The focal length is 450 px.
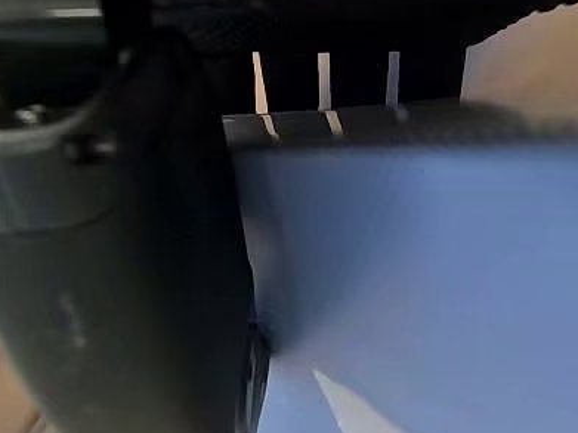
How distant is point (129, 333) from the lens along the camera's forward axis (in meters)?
0.063

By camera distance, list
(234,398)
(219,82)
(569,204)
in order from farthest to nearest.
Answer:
(219,82) → (234,398) → (569,204)

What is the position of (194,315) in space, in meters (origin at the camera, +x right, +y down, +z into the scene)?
(-0.014, 0.014, 0.068)

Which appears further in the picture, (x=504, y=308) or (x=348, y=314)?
(x=348, y=314)

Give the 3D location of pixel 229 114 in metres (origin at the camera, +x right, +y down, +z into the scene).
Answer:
(-0.014, -0.024, 0.105)

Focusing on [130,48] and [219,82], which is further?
[219,82]

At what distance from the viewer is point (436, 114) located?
79 millimetres

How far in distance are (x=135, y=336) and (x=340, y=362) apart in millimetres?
48

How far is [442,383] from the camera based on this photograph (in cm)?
8.2

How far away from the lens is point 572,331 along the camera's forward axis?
6.2cm

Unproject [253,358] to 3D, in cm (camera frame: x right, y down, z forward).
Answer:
(-0.6, 2.7, 8.8)

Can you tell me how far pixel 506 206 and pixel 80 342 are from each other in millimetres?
61

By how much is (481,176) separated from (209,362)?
0.165 feet

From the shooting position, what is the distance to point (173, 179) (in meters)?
0.060

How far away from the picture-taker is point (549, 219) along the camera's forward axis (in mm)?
57

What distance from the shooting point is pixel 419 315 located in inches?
3.02

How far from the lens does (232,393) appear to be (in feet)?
0.264

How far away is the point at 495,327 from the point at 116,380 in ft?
0.188

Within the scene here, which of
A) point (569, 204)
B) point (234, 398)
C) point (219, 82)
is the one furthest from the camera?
point (219, 82)

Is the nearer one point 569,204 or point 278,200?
point 569,204

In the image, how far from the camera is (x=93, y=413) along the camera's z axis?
71 mm

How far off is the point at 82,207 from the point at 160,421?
0.038 meters
